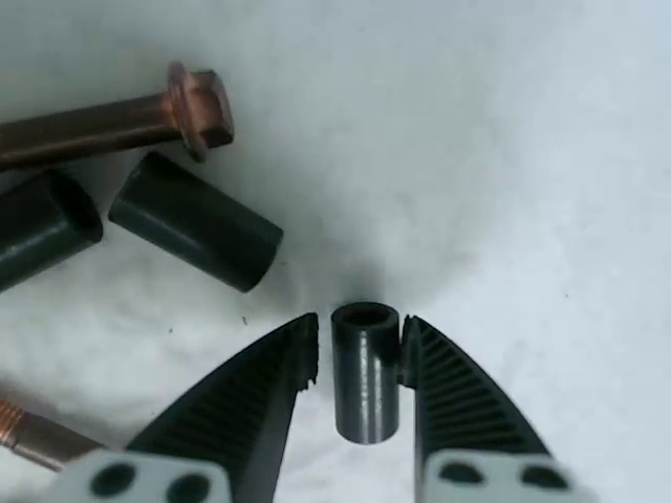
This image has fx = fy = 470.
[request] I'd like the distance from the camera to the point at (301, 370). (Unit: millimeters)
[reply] 121 mm.
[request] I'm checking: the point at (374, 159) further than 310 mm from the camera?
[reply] No.
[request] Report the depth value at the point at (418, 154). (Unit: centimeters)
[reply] 14 cm.
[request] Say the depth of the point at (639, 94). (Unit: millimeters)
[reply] 151 mm.
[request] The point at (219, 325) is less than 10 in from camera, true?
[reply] Yes.
